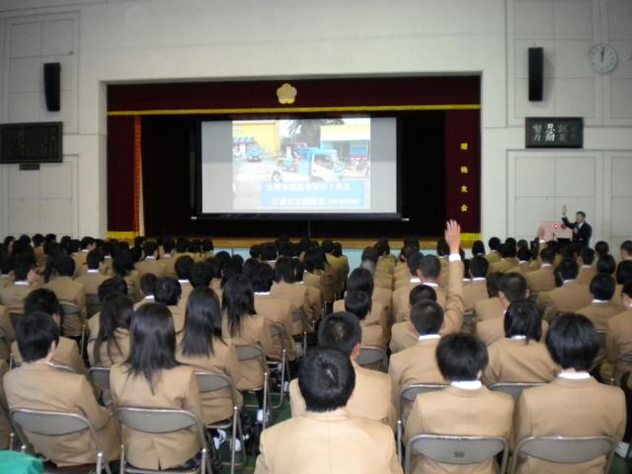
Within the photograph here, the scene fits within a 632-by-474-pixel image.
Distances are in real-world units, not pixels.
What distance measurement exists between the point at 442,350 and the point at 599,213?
9157 mm

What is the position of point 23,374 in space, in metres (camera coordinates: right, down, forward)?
(-1.25, 0.59, 2.88)

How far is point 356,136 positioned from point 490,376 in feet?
29.0

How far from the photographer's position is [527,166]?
10836 mm

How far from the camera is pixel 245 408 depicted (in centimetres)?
397

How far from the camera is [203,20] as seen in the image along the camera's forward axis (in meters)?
11.3

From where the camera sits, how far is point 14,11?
12039 mm

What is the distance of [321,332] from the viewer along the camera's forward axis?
3018 millimetres

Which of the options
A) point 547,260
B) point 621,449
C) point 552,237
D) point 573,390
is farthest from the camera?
point 552,237

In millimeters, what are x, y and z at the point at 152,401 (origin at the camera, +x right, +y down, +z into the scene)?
(-697, 701, 2881)

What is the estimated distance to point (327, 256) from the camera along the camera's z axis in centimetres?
841

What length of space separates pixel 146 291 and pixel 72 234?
804 centimetres

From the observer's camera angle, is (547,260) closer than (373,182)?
Yes

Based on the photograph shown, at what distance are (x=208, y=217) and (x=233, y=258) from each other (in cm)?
577

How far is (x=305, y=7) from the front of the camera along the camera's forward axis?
11.1m

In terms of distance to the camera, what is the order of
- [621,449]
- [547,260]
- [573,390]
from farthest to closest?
[547,260] > [621,449] > [573,390]

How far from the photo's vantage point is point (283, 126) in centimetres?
1200

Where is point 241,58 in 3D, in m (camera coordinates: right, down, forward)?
(-1.24, -2.96, 11.23)

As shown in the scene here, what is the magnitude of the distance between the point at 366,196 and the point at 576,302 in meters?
6.85

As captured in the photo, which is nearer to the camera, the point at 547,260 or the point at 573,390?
the point at 573,390

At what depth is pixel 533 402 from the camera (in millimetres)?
2670

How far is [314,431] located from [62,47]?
1165 centimetres
